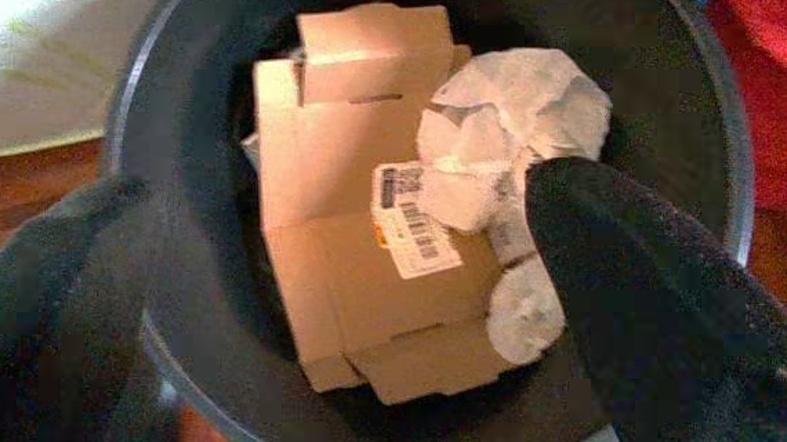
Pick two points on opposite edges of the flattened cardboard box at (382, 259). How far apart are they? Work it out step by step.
Real size ≈ 23.8 cm
Edges: (343, 12), (405, 401)
Size in the image = √((405 - 343)² + (401 - 12)²) = 394 px
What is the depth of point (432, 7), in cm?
38.0
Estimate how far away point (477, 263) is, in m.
0.390
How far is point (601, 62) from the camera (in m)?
0.322
